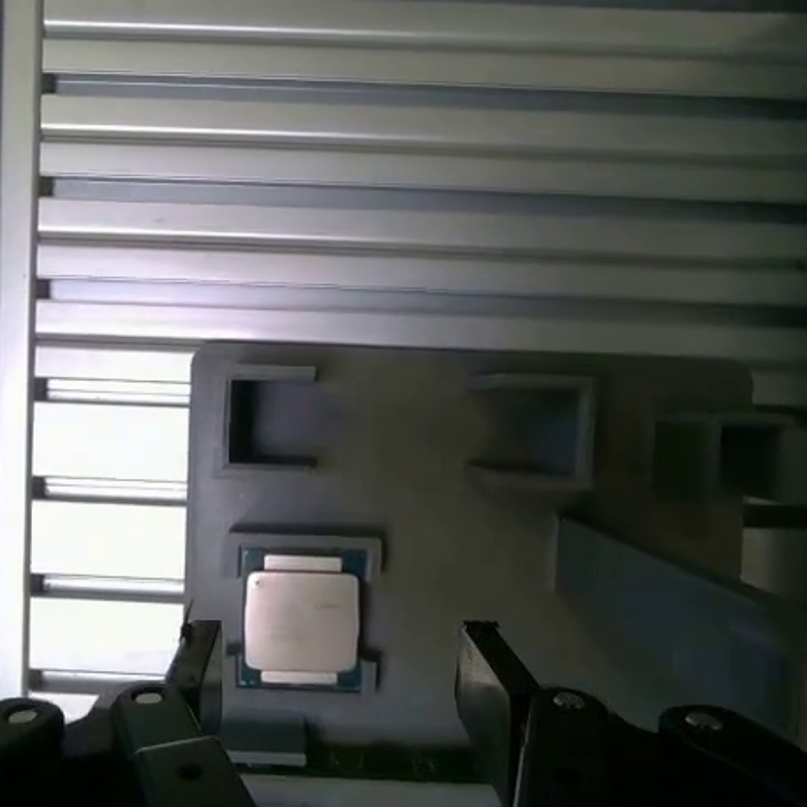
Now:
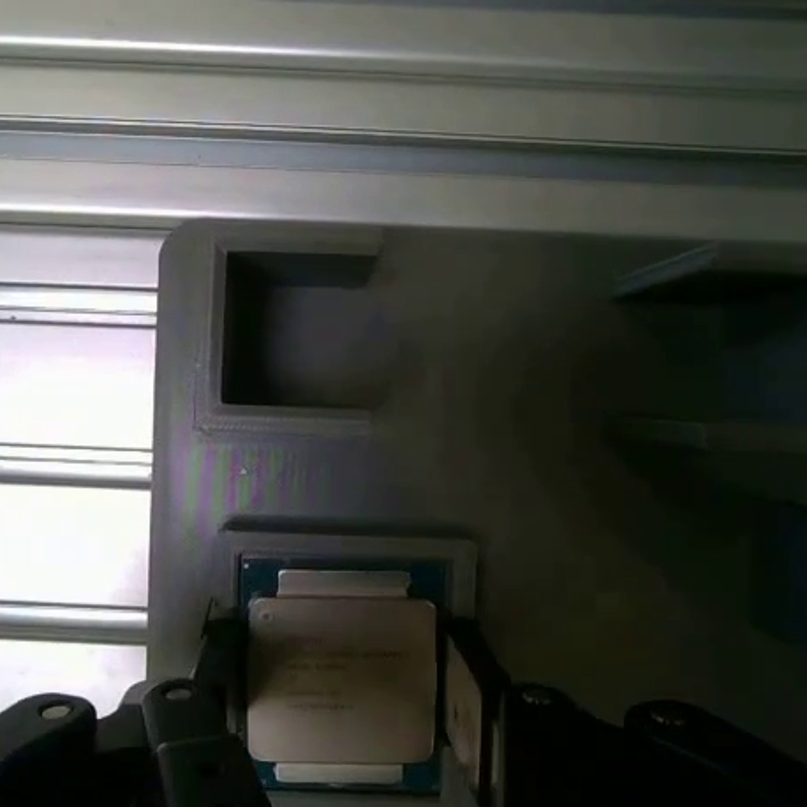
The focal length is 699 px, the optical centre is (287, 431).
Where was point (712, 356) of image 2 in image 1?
[530, 424]
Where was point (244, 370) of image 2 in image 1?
[241, 436]
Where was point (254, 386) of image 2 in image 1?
[247, 446]
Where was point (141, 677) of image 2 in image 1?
[179, 623]
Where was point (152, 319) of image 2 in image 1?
[186, 400]
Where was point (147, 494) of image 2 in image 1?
[184, 510]
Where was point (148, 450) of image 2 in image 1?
[185, 483]
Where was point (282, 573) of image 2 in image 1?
[267, 557]
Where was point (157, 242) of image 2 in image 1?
[189, 354]
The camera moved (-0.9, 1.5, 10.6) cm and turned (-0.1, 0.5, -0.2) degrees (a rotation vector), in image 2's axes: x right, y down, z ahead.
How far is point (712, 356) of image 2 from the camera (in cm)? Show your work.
Same point in image 1: (530, 424)
Lens distortion: small
With the camera's turn undone = (530, 424) rotated by (0.1, -0.5, 0.2) degrees = (523, 424)
Shift in x = 523 - 712 = -189 px
Pixels from centre = 523 - 287 = 236 px
Depth = (focal length · move right - pixels from centre · move ahead) / shift = (699 · (-0.9) - 236 · 10.6) / (-189) = (-629.1 - 2501.6) / (-189) = -3130.7 / (-189) = 16.6 cm
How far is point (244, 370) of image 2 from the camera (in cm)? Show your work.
Same point in image 1: (241, 436)
Lens distortion: small
With the camera's turn undone = (241, 436) rotated by (0.1, -0.5, 0.2) degrees = (235, 435)
Shift in y = 435 - 370 = 65 px
Pixels from centre = 435 - 431 = 4 px
Depth = (focal length · move down - pixels from centre · move ahead) / shift = (699 · 1.5 - 4 · 10.6) / 65 = (1048.5 - 42.4) / 65 = 1006.1 / 65 = 15.5 cm
